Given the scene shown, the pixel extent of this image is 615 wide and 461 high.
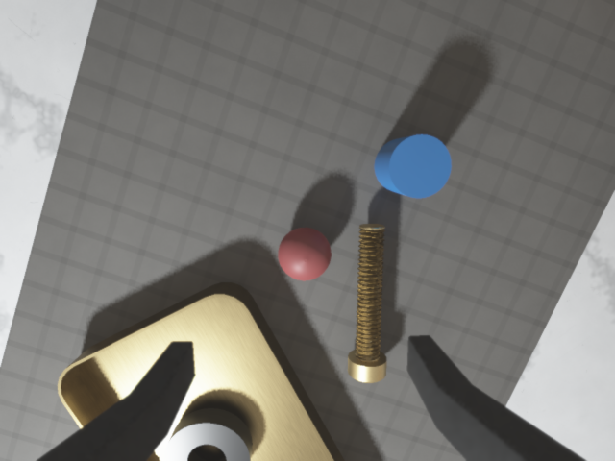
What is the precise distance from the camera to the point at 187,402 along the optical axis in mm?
331

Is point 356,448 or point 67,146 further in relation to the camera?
point 356,448

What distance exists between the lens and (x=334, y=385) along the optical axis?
1.103 feet

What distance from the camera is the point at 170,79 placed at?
0.287 m

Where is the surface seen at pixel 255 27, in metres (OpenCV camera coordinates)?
(-0.038, -0.146, 0.283)

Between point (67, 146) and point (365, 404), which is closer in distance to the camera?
point (67, 146)

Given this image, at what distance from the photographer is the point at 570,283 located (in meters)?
0.328

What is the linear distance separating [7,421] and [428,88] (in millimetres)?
437

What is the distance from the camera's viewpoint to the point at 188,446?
31.7cm

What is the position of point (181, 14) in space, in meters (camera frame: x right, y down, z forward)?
(-0.090, -0.154, 0.280)

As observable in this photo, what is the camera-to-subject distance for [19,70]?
284 millimetres

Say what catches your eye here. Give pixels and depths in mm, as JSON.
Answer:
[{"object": "ball", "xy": [305, 254], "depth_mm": 274}, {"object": "tray", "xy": [219, 379], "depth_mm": 328}, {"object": "bolt", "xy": [369, 307], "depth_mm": 300}, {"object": "cylinder", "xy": [413, 165], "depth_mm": 257}]

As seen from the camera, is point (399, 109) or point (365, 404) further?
point (365, 404)

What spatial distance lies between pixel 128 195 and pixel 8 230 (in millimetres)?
98

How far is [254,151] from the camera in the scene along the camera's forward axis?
299 mm

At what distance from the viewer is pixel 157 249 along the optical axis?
12.19 inches

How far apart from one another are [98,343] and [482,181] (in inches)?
13.15

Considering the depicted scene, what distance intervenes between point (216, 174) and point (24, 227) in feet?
0.508
